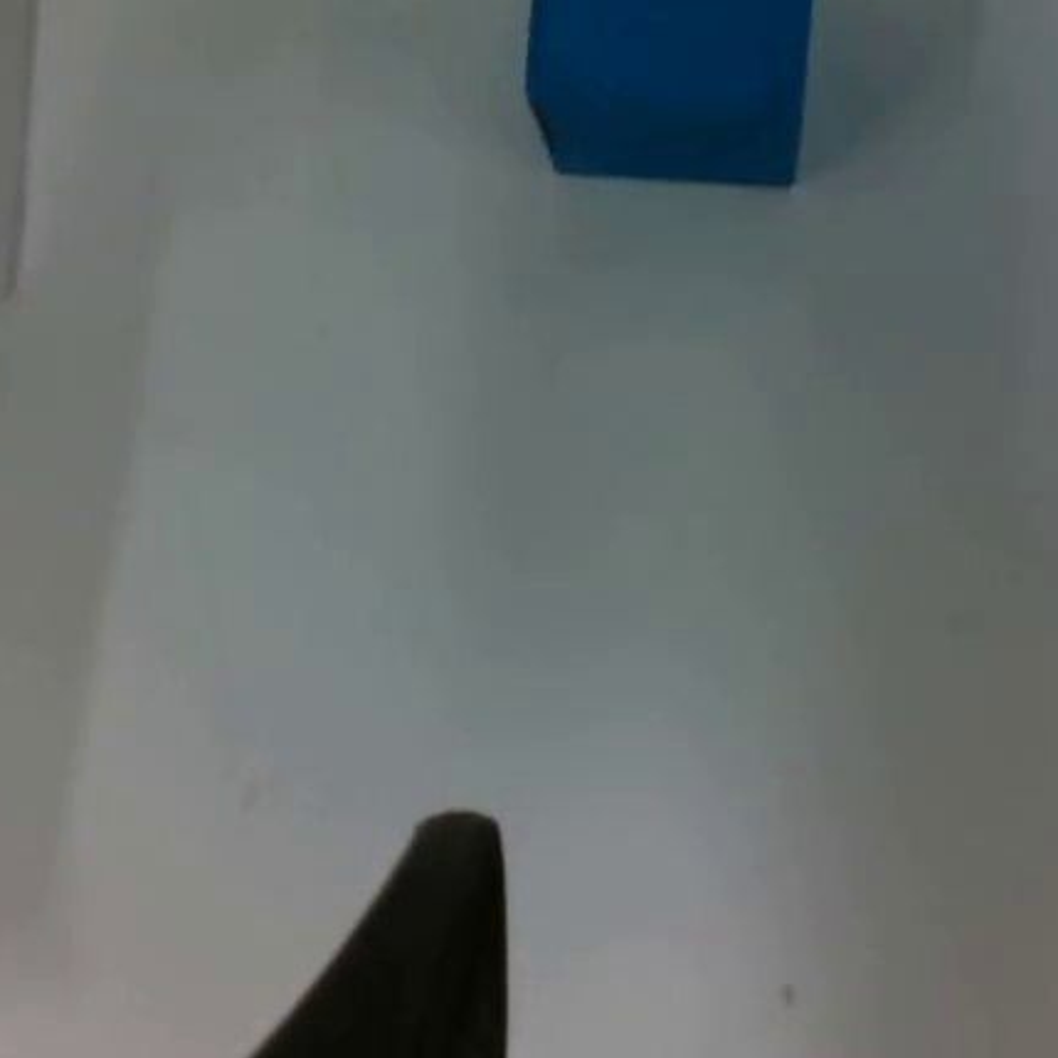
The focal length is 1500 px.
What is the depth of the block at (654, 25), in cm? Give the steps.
True size ~ 4.6 cm
Edge pixels: (531, 18), (809, 34)
Apparent size = sqrt((809 - 531)**2 + (34 - 18)**2) = 278 px
Depth = focal length * true size / apparent size = 1500 * 4.6 / 278 = 24.8 cm
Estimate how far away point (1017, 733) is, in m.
0.286
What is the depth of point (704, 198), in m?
0.299
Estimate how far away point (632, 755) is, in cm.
29.4
